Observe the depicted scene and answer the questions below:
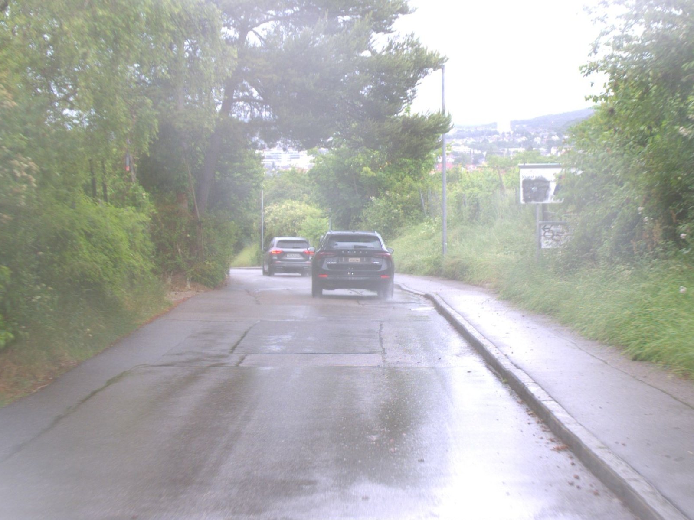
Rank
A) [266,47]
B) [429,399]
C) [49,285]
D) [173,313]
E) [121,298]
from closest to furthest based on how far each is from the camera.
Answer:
[429,399], [49,285], [121,298], [173,313], [266,47]

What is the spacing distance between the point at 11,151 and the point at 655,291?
7.39m

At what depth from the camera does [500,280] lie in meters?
31.9

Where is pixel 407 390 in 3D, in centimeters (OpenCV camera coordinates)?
(59, 125, 1428)

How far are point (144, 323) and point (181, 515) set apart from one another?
12416mm

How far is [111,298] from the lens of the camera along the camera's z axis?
790 inches

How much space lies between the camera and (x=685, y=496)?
7666 millimetres

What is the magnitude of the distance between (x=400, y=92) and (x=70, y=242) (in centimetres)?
2072

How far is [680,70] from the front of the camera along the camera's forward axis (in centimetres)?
1811

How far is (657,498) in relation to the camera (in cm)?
779

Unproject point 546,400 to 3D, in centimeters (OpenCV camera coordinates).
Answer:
(163, 114, 1216)

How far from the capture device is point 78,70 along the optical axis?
59.3 ft

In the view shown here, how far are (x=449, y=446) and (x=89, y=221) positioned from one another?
9007 mm

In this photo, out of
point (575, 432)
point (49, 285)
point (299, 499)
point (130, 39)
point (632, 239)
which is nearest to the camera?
point (299, 499)

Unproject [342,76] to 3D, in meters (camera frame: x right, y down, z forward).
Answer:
(-0.10, -4.46, 36.42)

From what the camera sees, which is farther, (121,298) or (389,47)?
(389,47)

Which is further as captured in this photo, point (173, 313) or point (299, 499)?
point (173, 313)

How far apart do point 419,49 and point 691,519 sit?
3228cm

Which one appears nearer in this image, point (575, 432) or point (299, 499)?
point (299, 499)

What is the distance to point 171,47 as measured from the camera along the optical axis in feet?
52.3

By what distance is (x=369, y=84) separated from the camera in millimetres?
36802

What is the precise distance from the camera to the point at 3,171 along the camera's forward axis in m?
12.0

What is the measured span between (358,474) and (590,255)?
54.3 ft
